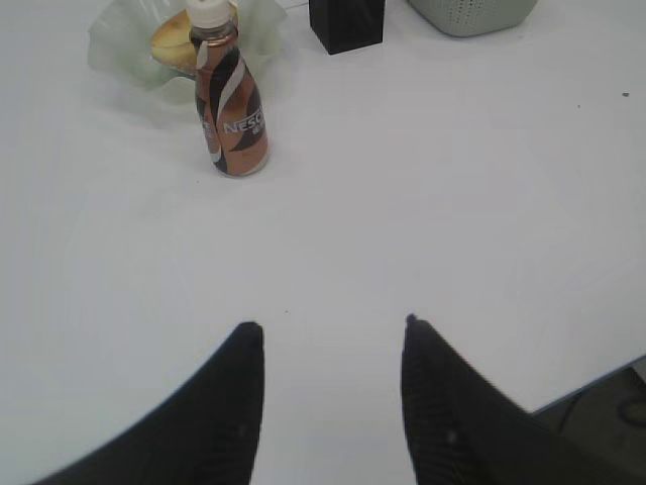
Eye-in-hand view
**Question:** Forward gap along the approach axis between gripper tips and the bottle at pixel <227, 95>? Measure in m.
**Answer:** 0.33 metres.

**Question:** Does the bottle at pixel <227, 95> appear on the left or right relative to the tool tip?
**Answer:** Left.

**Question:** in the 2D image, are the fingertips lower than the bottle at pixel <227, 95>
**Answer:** Yes.

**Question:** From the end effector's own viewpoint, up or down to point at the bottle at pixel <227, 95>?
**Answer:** Up.

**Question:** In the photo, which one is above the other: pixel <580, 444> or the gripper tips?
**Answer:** The gripper tips.

